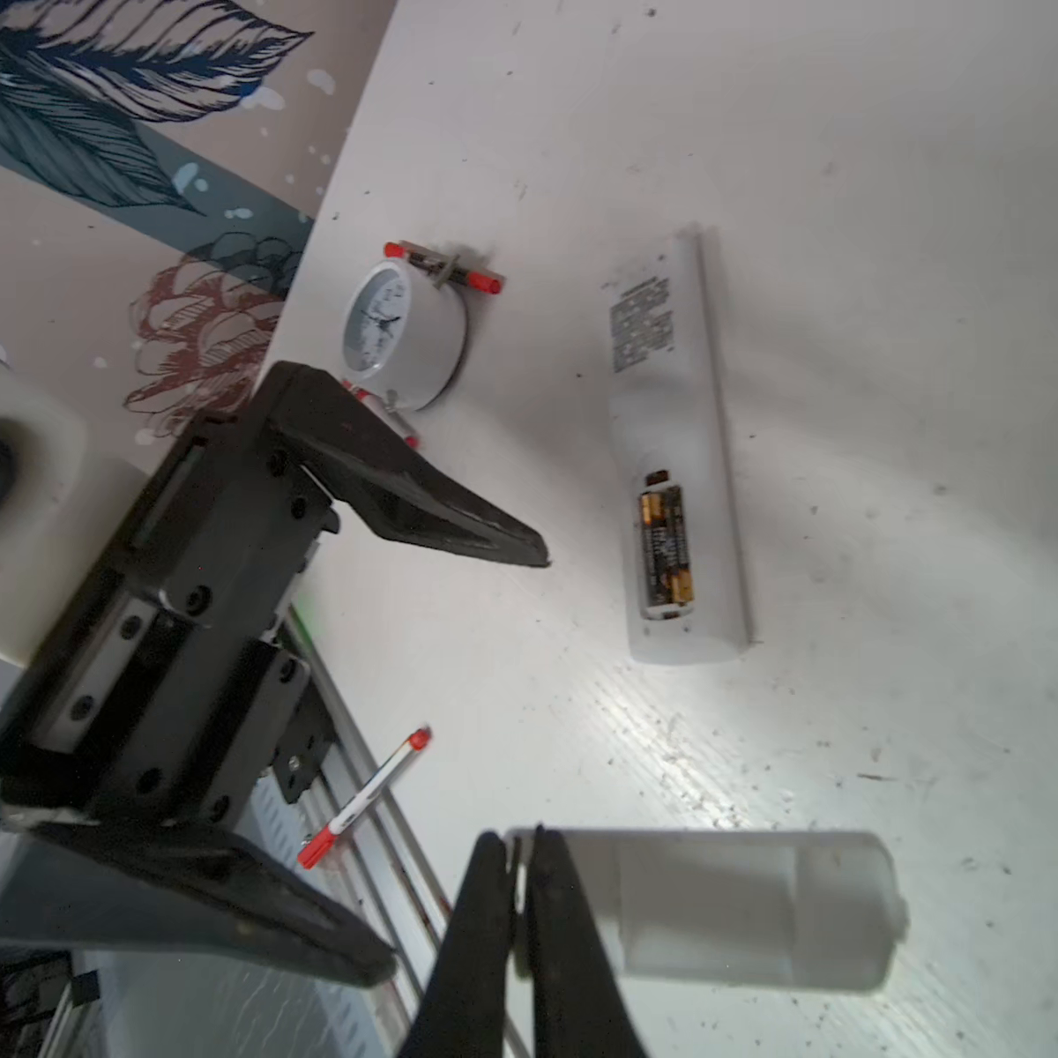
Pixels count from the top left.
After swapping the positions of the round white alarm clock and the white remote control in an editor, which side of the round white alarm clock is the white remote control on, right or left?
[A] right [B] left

B

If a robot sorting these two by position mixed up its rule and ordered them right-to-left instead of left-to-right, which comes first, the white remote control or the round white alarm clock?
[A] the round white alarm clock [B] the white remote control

B

